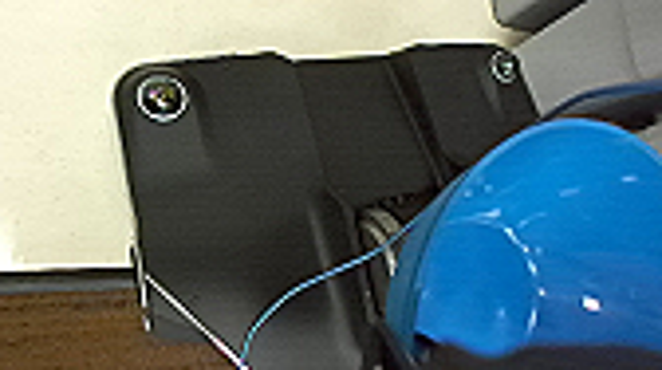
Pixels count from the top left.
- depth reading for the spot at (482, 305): 187 millimeters
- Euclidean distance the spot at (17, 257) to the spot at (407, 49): 739 millimeters
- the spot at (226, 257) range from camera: 404 millimeters
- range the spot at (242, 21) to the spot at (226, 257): 572 millimeters
